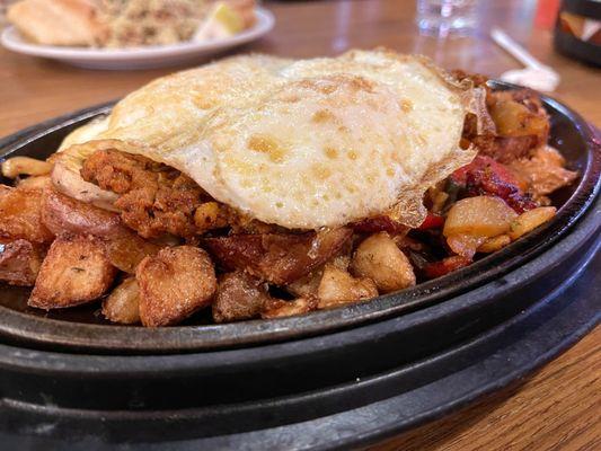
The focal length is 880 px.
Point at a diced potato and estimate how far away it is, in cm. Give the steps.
Location: (72, 273)
Edges: (31, 306), (104, 250)
Span in the image = √((104 − 31)² + (306 − 250)²) = 92 px
Physical span ≈ 3.1 cm
Depth = focal length × physical span ÷ span in the image = 880 × 3.1 ÷ 92 = 29.7 cm
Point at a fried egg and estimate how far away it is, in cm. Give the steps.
Location: (302, 135)
Edges: (76, 132), (471, 149)
Span in the image = √((471 − 76)² + (149 − 132)²) = 395 px
Physical span ≈ 13.7 cm
Depth = focal length × physical span ÷ span in the image = 880 × 13.7 ÷ 395 = 30.5 cm
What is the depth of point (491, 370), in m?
0.273
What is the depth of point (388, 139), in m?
0.306
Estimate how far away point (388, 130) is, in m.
0.309
